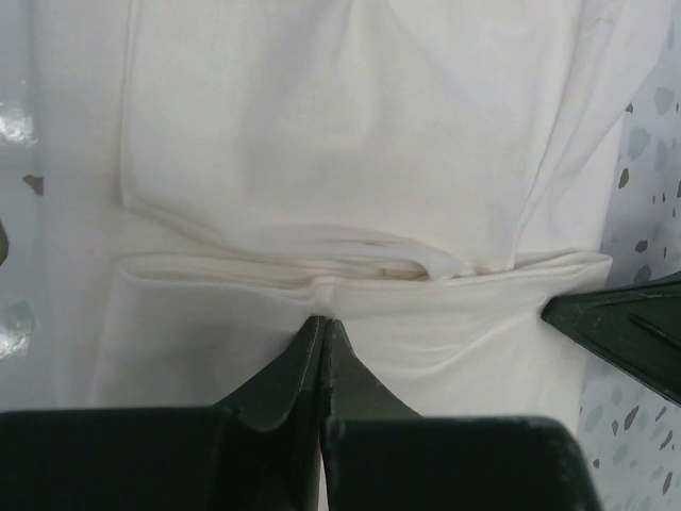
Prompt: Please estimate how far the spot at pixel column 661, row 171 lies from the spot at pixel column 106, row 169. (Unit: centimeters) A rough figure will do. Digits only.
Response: 30

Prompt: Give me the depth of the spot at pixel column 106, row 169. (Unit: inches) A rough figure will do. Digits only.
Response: 5

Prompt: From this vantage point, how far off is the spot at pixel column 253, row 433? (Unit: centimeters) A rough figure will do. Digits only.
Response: 4

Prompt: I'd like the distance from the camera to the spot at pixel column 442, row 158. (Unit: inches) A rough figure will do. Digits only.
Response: 6

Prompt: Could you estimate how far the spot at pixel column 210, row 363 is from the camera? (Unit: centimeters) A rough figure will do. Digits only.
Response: 14

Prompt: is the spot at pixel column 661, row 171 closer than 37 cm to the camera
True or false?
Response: True.

